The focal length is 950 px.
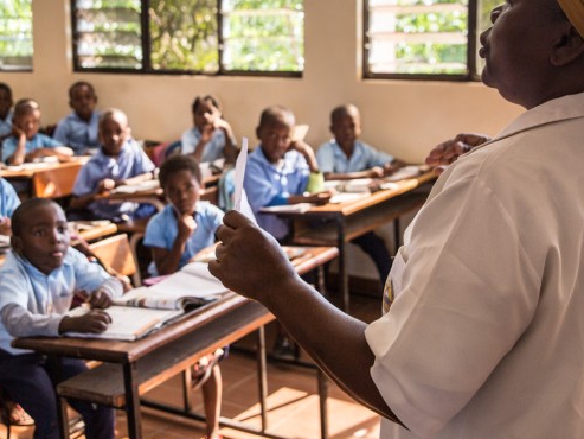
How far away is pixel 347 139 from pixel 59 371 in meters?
2.93

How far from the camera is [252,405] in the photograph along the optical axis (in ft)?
12.6

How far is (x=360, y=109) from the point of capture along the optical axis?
558 centimetres

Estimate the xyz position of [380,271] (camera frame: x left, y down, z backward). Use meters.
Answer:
(-0.50, 0.29, -5.56)

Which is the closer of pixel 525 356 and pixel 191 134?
pixel 525 356

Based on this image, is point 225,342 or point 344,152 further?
point 344,152

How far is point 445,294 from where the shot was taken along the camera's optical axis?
3.13ft

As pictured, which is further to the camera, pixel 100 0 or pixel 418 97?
pixel 100 0

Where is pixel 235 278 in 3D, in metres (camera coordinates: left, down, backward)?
(0.07, 0.07, -1.12)

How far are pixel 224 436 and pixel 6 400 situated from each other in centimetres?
101

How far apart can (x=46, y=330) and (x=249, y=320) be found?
0.69 meters

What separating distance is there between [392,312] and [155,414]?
2882 millimetres

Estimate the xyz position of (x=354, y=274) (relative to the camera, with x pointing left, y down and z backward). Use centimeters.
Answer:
(-37, 33, -574)

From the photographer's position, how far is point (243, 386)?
4052mm

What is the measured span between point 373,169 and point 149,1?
7.16ft

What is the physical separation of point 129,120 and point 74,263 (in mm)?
3739

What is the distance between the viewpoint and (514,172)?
0.97 m

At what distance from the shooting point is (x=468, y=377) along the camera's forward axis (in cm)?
97

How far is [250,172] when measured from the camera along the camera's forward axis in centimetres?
498

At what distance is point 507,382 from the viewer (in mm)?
1011

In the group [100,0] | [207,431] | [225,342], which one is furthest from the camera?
[100,0]

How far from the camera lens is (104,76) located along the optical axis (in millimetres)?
6705

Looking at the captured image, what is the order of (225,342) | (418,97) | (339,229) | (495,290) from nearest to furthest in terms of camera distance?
1. (495,290)
2. (225,342)
3. (339,229)
4. (418,97)
